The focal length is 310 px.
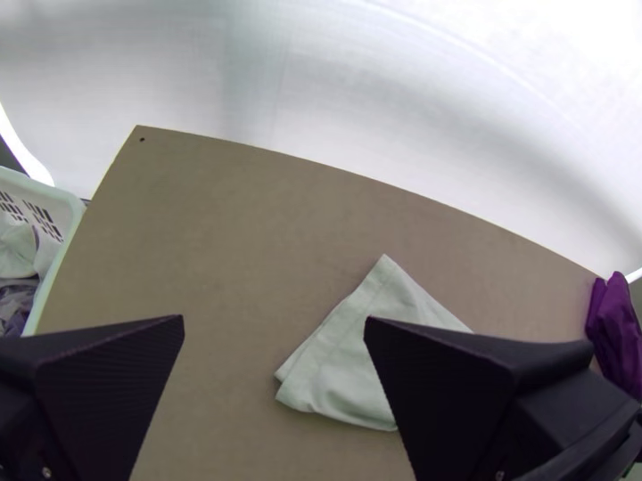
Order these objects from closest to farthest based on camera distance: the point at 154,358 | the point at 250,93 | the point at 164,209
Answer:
the point at 154,358 < the point at 164,209 < the point at 250,93

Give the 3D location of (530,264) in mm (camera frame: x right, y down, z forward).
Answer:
(364, 37, 440)

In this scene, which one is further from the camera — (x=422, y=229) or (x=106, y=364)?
(x=422, y=229)

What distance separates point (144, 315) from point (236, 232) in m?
0.133

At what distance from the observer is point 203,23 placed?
272 millimetres

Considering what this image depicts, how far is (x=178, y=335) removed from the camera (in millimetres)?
95

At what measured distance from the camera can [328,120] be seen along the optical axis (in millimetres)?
402

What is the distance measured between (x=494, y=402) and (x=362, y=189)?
365 mm

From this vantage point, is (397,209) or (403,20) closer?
(403,20)

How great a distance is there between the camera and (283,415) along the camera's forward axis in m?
0.256

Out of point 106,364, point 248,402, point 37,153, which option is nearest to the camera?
point 106,364

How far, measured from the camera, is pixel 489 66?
11.29 inches

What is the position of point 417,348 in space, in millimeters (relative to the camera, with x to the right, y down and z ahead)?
(28, 29, 79)

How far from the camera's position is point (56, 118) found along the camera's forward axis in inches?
14.96

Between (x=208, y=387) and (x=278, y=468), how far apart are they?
0.350ft

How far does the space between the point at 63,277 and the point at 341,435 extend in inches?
13.31

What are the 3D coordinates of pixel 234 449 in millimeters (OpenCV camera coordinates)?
(-73, 194, 228)

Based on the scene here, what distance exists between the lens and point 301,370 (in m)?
0.262

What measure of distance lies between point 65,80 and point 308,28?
15.22 inches

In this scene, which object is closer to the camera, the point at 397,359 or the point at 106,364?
the point at 106,364

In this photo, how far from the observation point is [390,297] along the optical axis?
327 millimetres

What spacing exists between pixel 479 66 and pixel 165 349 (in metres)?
0.402

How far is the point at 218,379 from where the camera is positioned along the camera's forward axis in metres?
0.254
